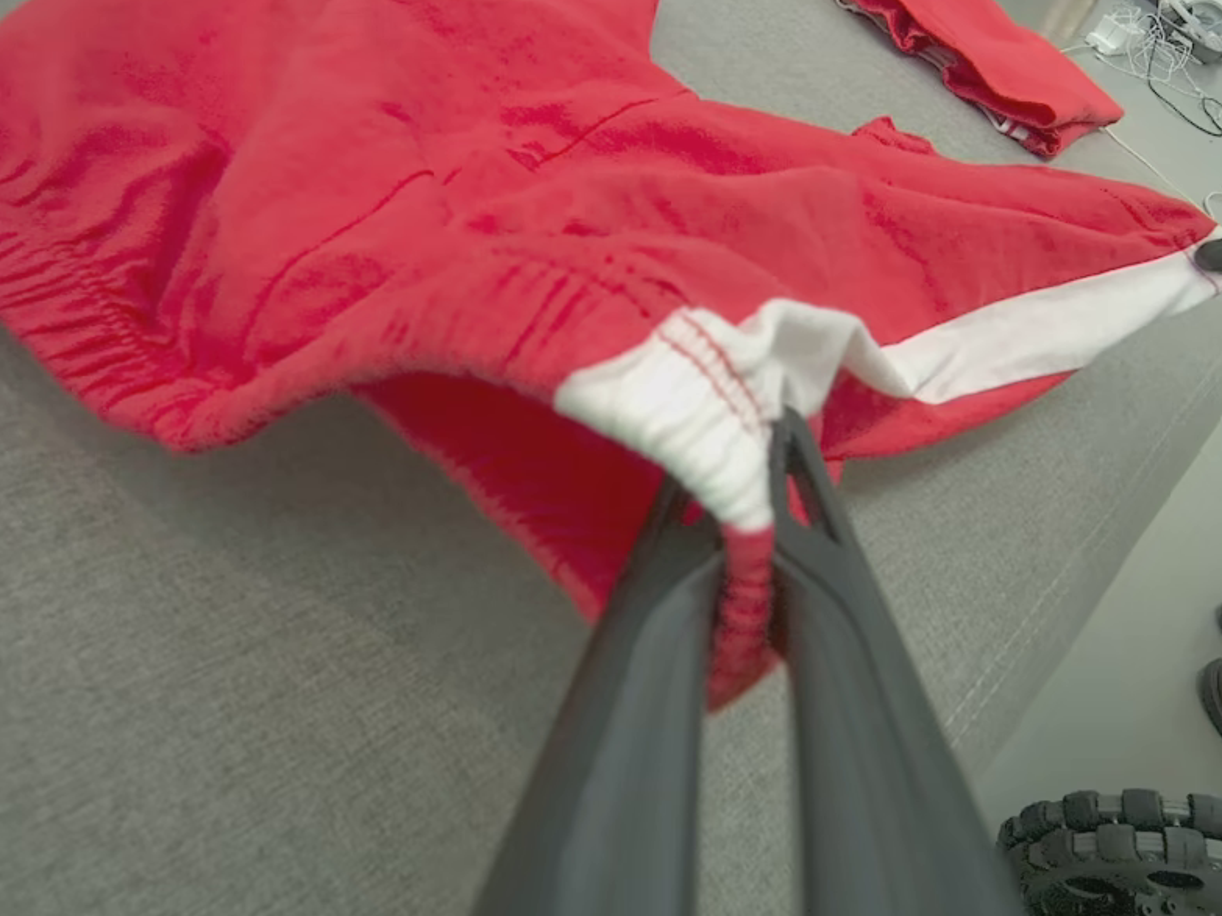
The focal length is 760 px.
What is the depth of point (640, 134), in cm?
24.7
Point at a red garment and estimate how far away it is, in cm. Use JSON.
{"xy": [328, 166], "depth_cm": 17.3}
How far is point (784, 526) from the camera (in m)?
0.079
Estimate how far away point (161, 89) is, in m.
0.186
